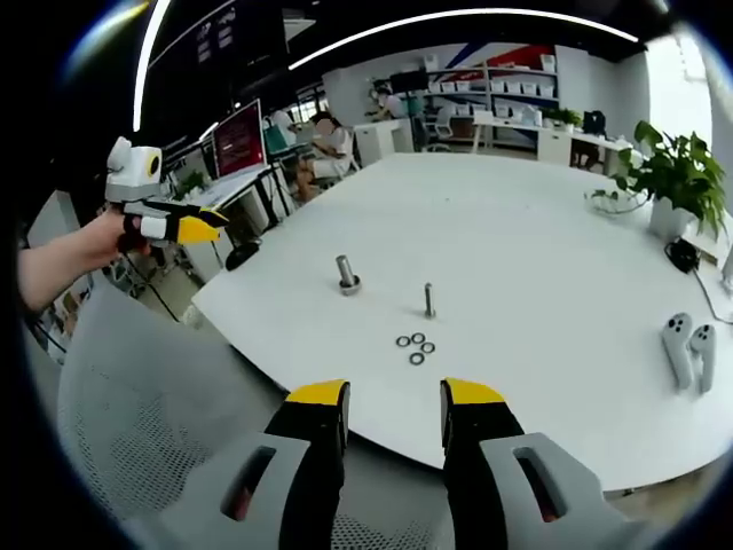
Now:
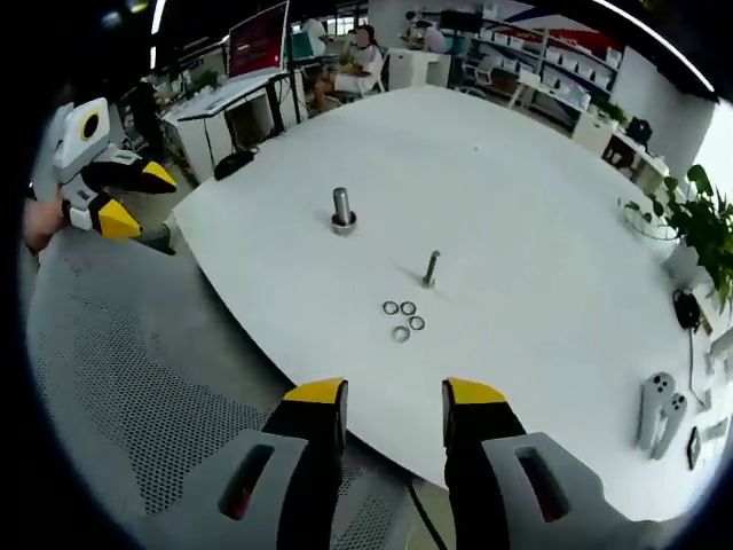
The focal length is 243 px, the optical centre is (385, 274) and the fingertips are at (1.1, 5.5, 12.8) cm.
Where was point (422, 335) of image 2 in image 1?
[434, 356]
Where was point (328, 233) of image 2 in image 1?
[337, 296]
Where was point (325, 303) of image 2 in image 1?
[347, 349]
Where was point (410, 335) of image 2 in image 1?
[424, 358]
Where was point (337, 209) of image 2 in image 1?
[342, 274]
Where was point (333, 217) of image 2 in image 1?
[340, 282]
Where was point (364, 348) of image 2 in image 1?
[387, 377]
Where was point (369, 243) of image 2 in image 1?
[374, 296]
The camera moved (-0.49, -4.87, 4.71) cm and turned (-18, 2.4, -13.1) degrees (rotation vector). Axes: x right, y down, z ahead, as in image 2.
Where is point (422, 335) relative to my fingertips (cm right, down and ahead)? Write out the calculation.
Match in image 1: (434, 356)
Lens distortion: too large to triangulate
Depth ≈ 25.9 cm
Right of the camera = (x - centre x) × depth / focal length = (422 - 385) × 25.9 / 243 = 3.9 cm
Down from the camera = (y - centre y) × depth / focal length = (335 - 274) × 25.9 / 243 = 6.5 cm
Offset = (right, down, depth) - fingertips = (3.9, 6.5, 25.9) - (1.1, 5.5, 12.8) = (2.8, 1.0, 13.1) cm
Is that point where the fingertips would close? no
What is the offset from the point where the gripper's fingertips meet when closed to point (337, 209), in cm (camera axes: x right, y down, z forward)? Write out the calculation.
Match in image 1: (342, 274)
Lens distortion: too large to triangulate
Depth ≈ 30.8 cm
Right of the camera ≈ -6.4 cm
Down from the camera ≈ -8.7 cm
Offset = (right, down, depth) - fingertips = (-6.4, -8.7, 30.8) - (1.1, 5.5, 12.8) = (-7.5, -14.2, 18.0) cm
Is that point where the fingertips would close? no
